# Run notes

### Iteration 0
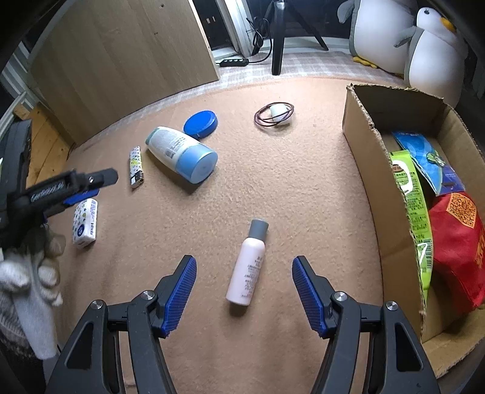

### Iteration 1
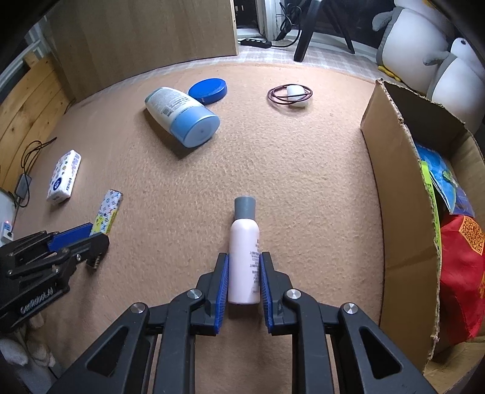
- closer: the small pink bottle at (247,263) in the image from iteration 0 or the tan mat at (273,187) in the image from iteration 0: the small pink bottle
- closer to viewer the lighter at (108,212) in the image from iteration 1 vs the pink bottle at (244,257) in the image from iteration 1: the pink bottle
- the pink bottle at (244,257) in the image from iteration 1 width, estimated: 0.8 in
